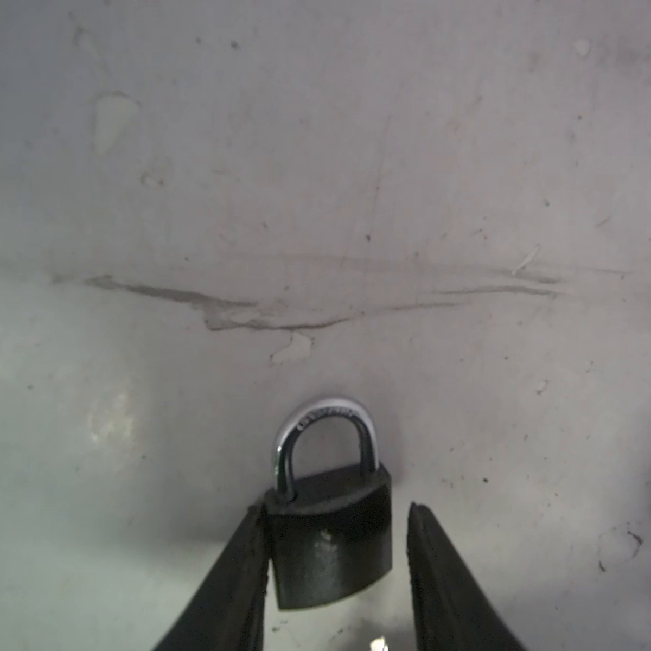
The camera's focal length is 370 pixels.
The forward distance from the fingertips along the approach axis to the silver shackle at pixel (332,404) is 0.014 m.
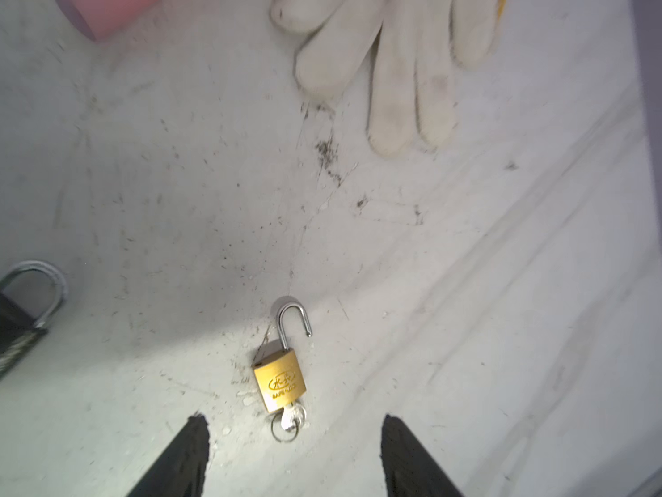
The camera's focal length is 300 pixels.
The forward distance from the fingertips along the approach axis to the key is 0.057 m.
